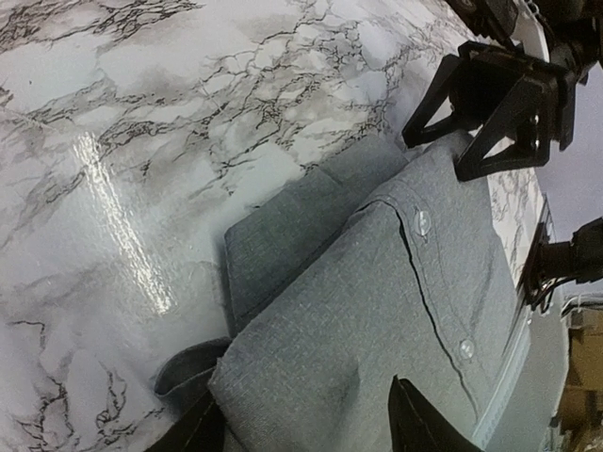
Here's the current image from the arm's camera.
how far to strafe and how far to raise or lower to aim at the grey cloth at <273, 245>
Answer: 0.018 m left, 0.018 m up.
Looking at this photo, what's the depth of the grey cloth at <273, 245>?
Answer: 0.153 m.
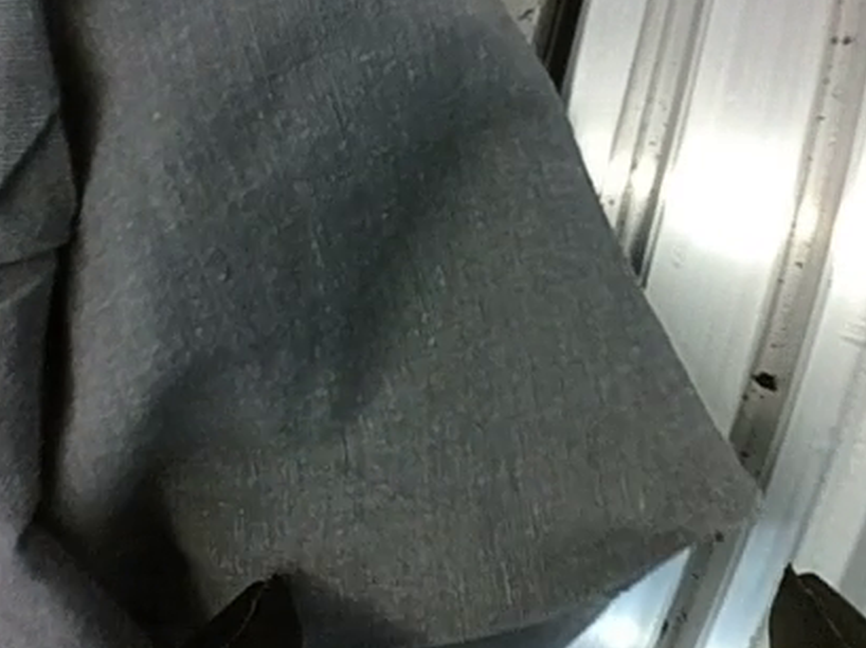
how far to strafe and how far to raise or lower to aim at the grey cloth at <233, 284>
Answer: 0.043 m left, 0.043 m up.
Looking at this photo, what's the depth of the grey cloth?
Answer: 0.096 m.
